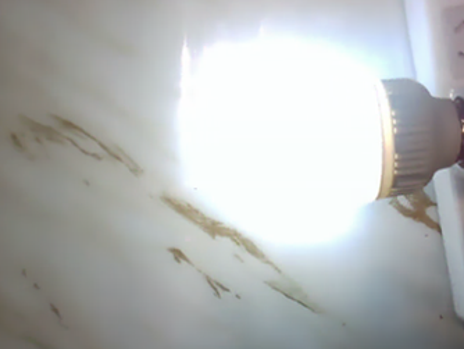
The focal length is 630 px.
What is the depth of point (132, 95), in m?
0.34
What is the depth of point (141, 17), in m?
0.33
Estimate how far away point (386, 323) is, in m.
0.34
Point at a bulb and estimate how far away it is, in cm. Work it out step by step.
Pixel: (284, 104)
Edges: (284, 39), (284, 242)
Span in pixels = 242 - 39 = 203 px
True span ≈ 10.7 cm
Distance from the camera = focal length × true span / span in pixels = 630 × 10.7 / 203 = 33.2 cm
